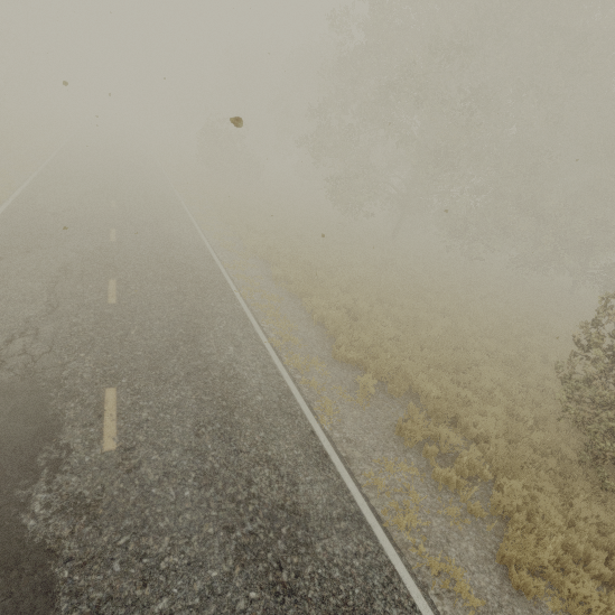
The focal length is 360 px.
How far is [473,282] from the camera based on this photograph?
20.3 metres

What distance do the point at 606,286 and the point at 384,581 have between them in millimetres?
22966

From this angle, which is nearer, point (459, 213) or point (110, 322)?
point (110, 322)

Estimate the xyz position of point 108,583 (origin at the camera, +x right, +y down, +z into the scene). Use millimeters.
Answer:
(-2240, 3113, 4202)

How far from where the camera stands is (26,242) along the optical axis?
11.9m

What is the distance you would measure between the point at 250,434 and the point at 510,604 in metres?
4.77

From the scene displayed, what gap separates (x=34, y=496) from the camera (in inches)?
193

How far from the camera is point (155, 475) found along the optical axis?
5.52 meters

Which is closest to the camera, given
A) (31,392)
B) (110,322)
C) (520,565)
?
(520,565)

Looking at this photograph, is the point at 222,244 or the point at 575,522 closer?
the point at 575,522

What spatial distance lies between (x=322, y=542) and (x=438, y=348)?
8.39 metres

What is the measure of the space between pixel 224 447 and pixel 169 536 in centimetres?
163

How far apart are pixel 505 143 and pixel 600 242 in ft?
29.8

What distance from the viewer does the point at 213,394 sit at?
741 centimetres

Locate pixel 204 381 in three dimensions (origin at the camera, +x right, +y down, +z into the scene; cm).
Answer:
(-216, 156, 771)

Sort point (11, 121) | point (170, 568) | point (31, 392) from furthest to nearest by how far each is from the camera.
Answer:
1. point (11, 121)
2. point (31, 392)
3. point (170, 568)

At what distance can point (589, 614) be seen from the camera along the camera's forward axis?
499 centimetres

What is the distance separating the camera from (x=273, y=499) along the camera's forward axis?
5622mm

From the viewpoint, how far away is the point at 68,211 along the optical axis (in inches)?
610

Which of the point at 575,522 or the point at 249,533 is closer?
the point at 249,533

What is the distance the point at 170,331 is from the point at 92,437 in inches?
140

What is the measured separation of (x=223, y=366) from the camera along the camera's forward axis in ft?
27.4
